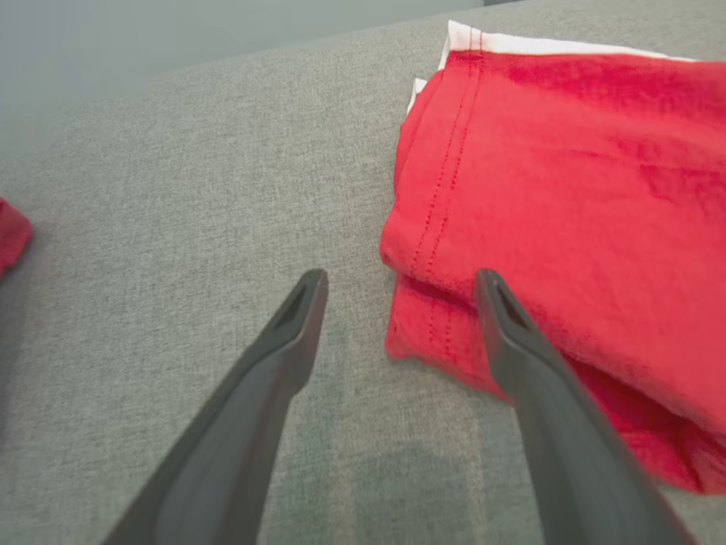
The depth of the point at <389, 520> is 0.108 metres.
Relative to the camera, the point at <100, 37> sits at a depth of 0.454 metres.
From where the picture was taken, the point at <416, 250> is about 0.111 metres away.
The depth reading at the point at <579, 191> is 0.118 metres.
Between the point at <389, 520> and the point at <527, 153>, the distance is 0.129 metres.
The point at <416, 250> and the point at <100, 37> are 0.563 metres apart.
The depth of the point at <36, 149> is 0.215 metres.
